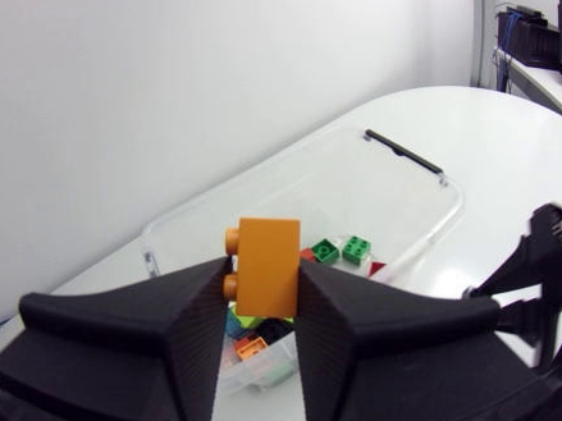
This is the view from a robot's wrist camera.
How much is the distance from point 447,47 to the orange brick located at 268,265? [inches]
41.0 inches
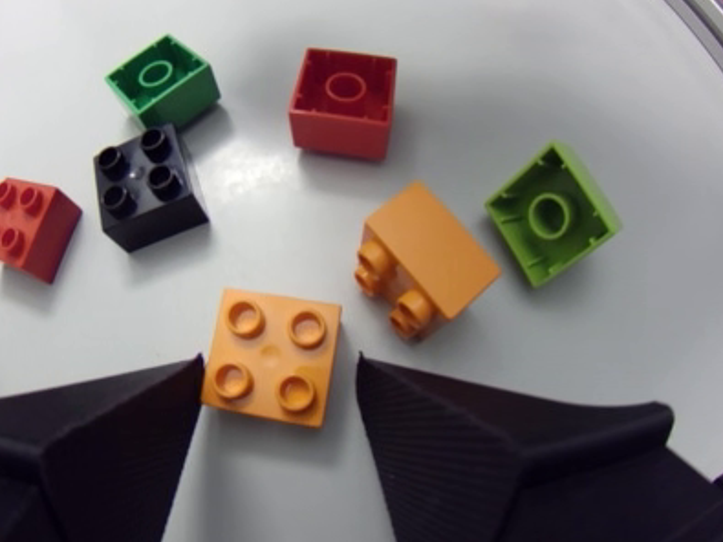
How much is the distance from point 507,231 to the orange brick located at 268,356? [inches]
3.2 inches
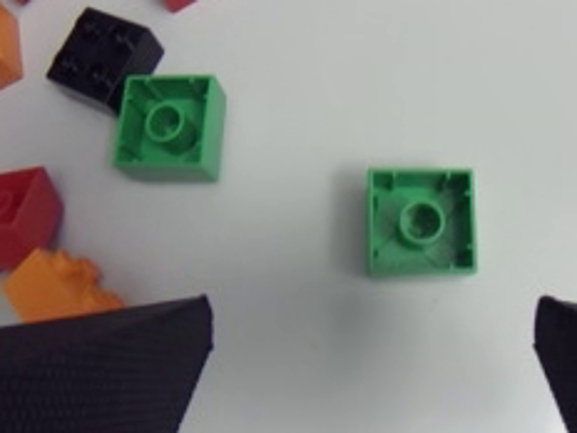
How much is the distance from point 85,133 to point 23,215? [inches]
1.9 inches
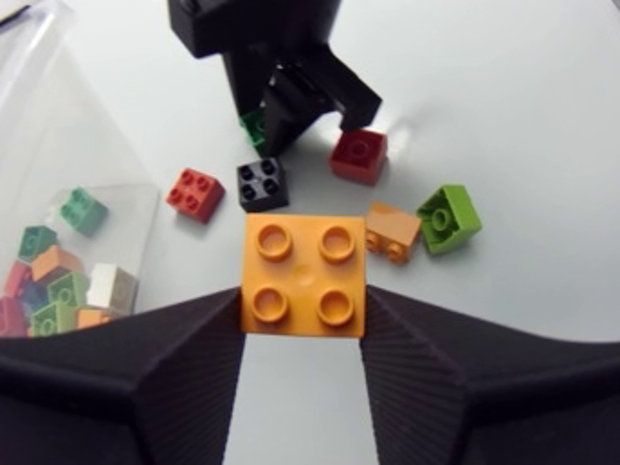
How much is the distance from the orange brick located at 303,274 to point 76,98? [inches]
7.8 inches
